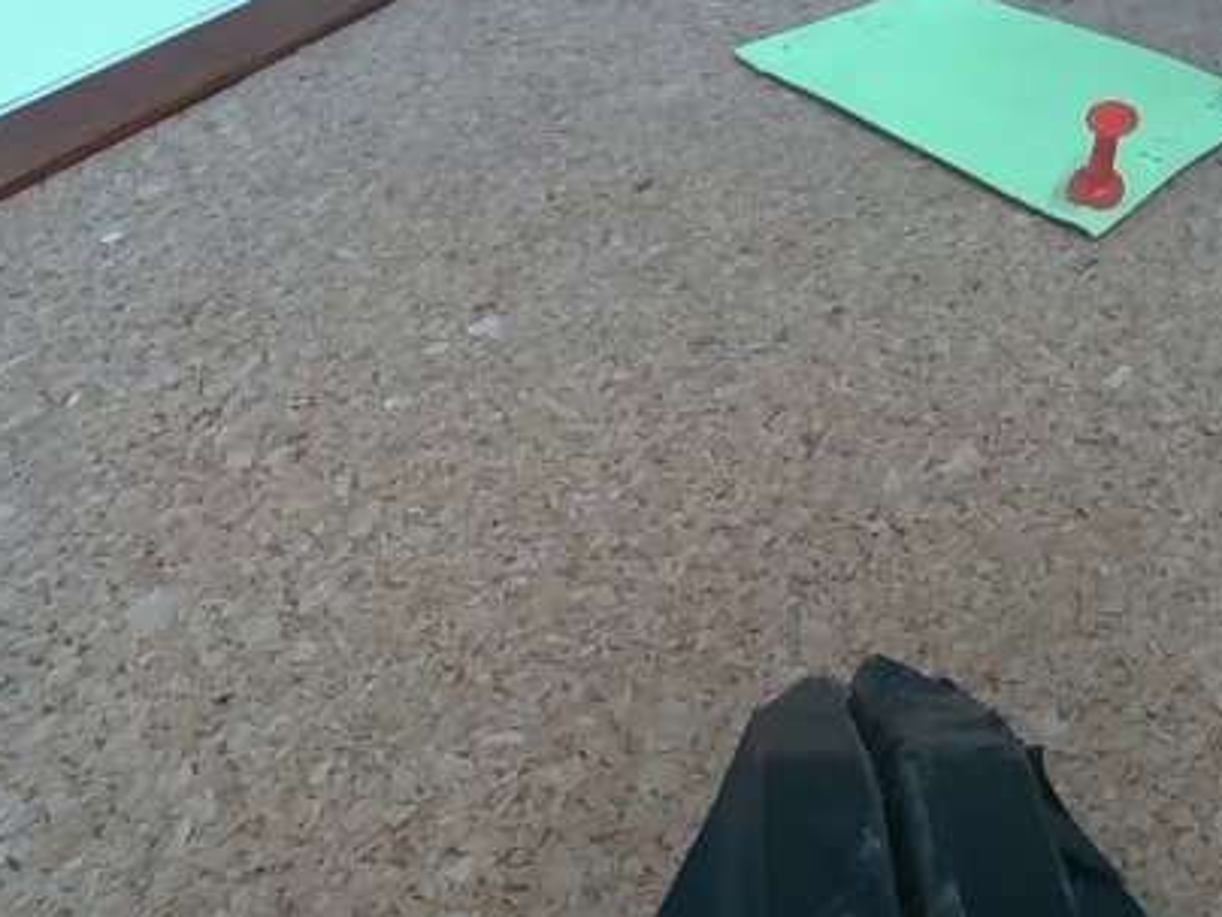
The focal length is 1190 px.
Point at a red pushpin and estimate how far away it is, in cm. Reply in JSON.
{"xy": [1099, 189], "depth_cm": 16.4}
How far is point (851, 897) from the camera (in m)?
0.065
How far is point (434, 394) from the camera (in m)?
0.138
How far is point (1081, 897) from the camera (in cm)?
7.0
